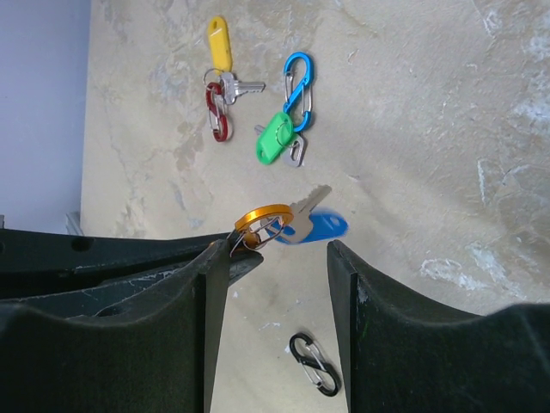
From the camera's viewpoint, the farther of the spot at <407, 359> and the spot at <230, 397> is the spot at <230, 397>.
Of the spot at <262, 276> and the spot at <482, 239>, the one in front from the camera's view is the spot at <482, 239>.
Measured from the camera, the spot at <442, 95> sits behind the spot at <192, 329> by 0.085 m.
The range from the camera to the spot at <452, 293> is 0.181 m.
